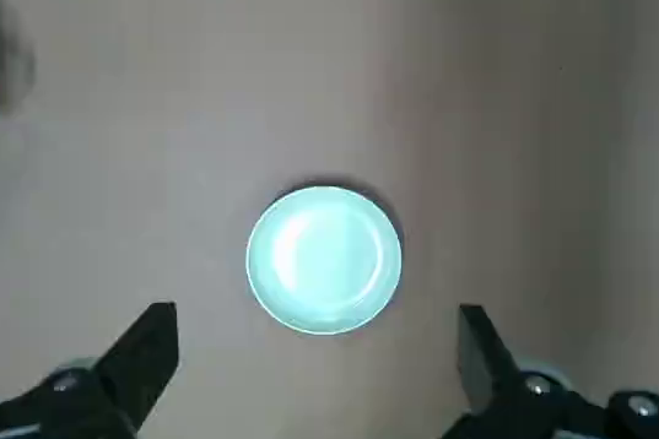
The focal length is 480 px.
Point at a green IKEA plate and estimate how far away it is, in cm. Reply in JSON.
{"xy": [323, 258], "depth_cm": 63.4}
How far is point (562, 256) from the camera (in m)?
0.64
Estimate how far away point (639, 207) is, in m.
0.63
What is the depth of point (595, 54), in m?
0.61
